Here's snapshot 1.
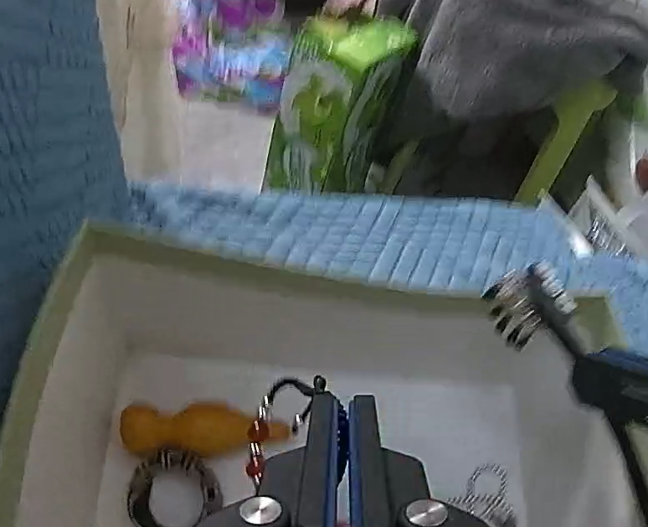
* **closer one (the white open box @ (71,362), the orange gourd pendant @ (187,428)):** white open box
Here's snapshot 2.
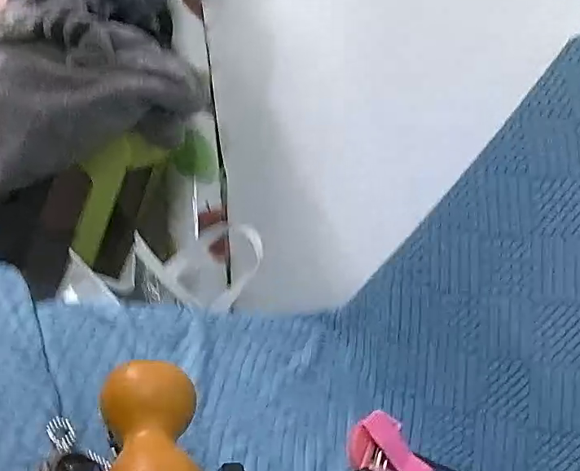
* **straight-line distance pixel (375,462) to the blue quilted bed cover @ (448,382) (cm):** 37.3
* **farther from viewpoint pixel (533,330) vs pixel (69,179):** pixel (69,179)
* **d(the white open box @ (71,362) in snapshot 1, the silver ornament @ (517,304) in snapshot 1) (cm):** 17.3
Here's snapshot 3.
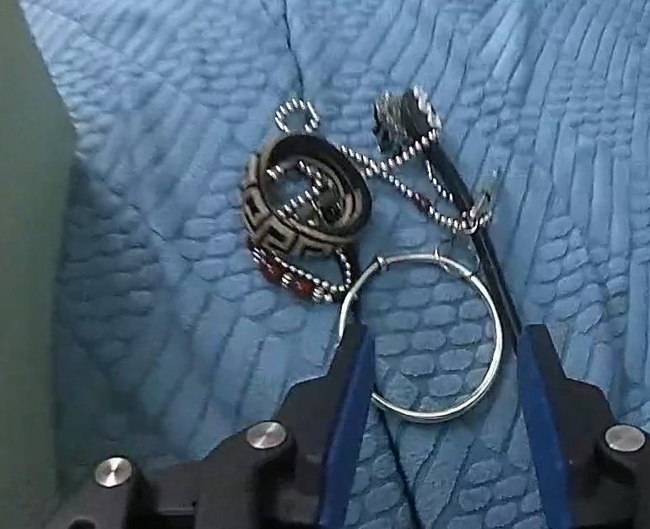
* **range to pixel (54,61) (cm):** 23.8
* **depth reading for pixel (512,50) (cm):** 26.2
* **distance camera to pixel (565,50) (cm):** 27.8
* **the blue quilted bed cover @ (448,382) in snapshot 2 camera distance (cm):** 50.8
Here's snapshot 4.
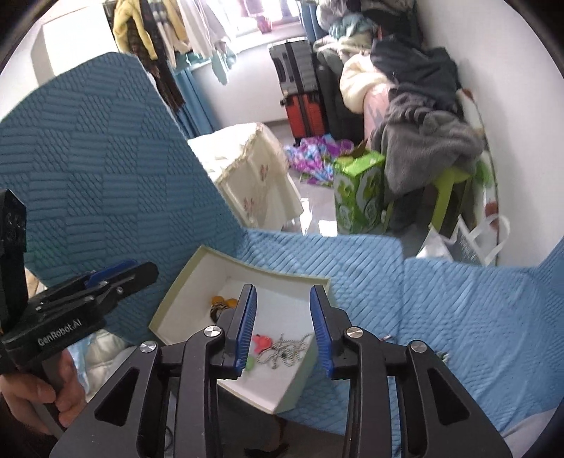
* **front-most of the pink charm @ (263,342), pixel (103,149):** pixel (103,149)
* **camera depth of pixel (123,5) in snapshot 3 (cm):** 25.5
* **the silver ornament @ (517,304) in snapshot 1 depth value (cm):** 17.3
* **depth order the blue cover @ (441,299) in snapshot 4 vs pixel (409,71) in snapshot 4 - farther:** pixel (409,71) in snapshot 4
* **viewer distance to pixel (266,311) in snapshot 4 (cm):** 36.7
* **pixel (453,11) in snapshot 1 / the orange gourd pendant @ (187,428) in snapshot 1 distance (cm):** 64.7
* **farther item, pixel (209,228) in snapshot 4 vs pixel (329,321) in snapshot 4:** pixel (209,228) in snapshot 4
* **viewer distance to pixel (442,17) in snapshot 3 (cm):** 26.8
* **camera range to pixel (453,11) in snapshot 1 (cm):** 64.7
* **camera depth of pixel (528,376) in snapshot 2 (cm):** 45.0
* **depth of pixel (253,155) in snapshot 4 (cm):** 62.7
